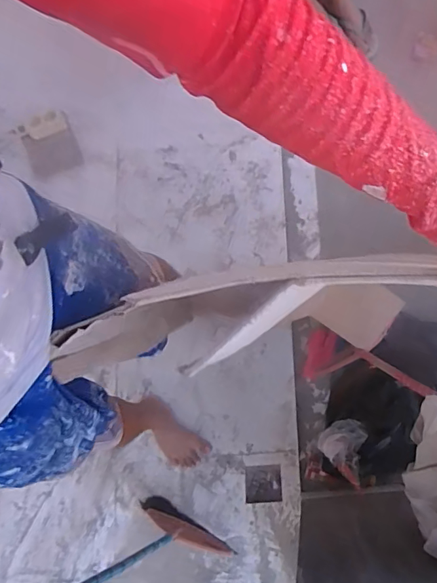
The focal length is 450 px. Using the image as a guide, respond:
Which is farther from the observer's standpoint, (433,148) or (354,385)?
(354,385)

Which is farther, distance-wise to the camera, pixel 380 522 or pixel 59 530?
pixel 59 530

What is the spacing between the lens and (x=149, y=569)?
3.907 ft

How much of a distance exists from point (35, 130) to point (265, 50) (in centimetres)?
140.5

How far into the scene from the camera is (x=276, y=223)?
1.39 meters

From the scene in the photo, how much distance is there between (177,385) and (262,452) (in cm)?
30.1

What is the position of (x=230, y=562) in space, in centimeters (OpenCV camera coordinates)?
(4.5, 73.2, 115.5)

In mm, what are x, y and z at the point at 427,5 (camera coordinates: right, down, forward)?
(732, -957, 1531)

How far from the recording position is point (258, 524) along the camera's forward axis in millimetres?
1163

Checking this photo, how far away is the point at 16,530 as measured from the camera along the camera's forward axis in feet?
4.32

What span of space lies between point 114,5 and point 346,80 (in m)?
0.14

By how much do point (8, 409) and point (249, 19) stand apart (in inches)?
18.60

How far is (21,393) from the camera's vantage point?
57.5 centimetres

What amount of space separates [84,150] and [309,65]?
1.36 m

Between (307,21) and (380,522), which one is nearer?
(307,21)

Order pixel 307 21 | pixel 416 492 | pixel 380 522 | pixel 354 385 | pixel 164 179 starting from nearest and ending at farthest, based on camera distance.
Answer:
pixel 307 21, pixel 416 492, pixel 380 522, pixel 354 385, pixel 164 179

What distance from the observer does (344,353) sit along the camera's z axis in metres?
1.14

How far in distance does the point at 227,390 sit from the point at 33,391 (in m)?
0.74

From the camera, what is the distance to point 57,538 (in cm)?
128.7

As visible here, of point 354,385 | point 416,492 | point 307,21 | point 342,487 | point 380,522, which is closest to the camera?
point 307,21

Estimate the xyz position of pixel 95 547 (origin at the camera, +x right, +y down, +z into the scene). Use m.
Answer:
(-0.307, 0.699, 1.249)

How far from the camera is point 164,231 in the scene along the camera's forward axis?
147.4 cm

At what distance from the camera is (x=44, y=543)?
1287 mm
